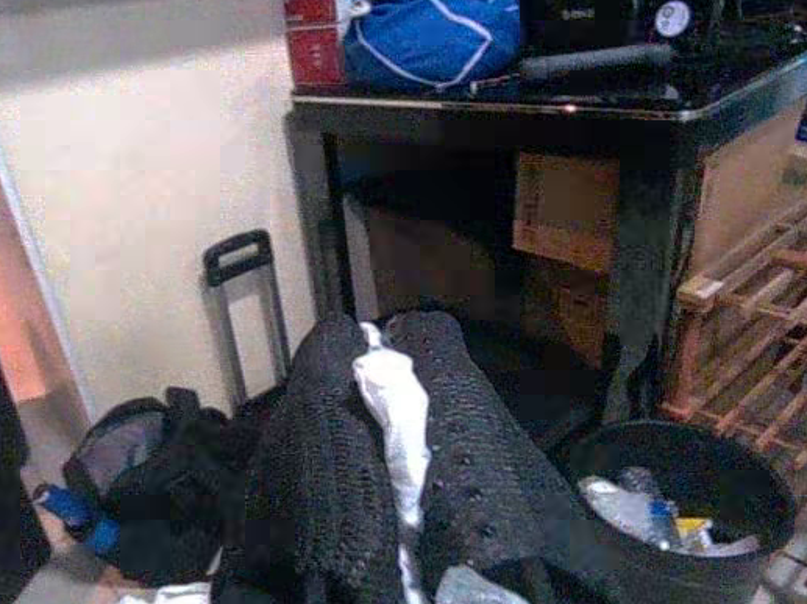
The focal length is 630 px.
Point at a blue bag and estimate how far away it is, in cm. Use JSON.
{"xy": [430, 13], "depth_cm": 93.8}
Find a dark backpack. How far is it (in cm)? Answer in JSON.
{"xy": [156, 483], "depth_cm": 88.1}
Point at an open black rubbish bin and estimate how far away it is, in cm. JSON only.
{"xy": [671, 522], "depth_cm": 80.9}
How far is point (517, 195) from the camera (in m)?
0.98
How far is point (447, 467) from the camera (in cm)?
6.4
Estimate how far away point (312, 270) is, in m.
1.33
